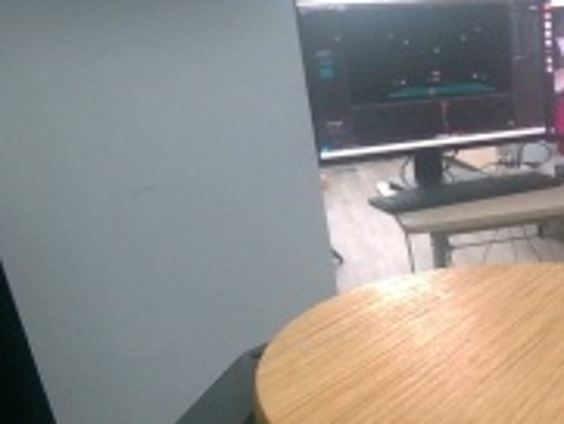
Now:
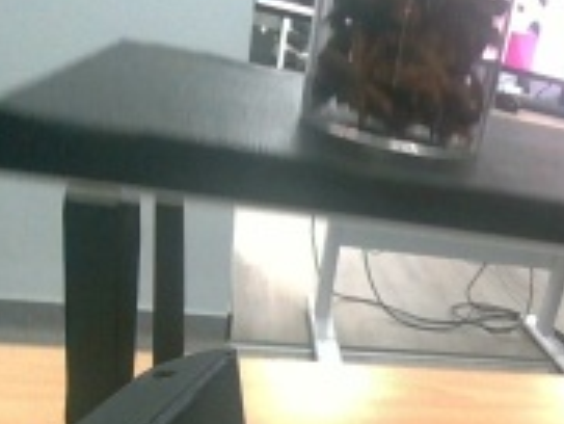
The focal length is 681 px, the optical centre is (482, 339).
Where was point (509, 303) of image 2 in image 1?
out of view
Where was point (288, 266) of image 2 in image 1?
hidden
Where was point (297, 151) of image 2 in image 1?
out of view
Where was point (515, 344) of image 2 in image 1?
out of view
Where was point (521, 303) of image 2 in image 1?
out of view
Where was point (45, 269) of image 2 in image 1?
out of view
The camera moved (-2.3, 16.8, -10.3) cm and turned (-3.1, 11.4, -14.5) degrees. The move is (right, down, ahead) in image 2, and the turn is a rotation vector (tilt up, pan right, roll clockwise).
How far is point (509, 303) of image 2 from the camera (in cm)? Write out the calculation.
In image 1: out of view, so can't triangulate
Estimated depth ≈ 257.9 cm
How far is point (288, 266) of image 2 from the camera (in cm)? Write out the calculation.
In image 1: hidden, so can't triangulate
Estimated depth ≈ 238.9 cm
